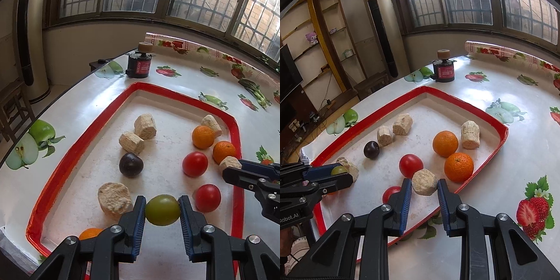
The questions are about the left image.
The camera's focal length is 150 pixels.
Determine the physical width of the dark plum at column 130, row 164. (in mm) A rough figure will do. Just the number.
27
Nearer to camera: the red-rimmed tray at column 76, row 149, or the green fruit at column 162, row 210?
green fruit
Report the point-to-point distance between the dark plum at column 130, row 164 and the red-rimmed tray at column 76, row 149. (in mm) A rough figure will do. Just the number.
68
